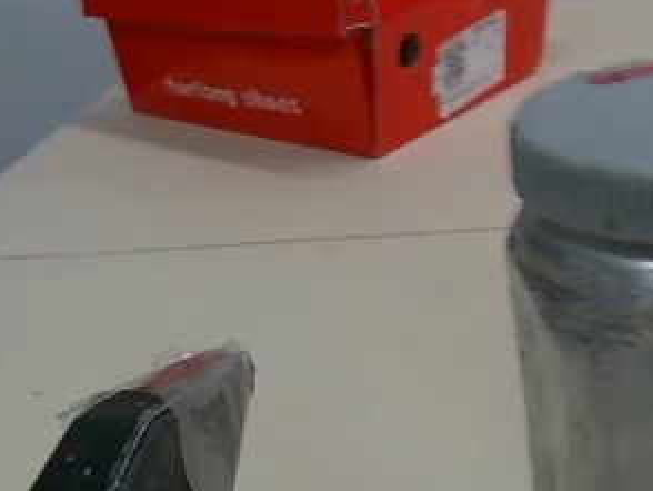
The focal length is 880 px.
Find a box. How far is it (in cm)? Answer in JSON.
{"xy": [343, 32], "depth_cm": 39.1}
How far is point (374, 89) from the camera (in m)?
0.41
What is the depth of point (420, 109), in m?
0.44
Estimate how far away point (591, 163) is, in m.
0.10
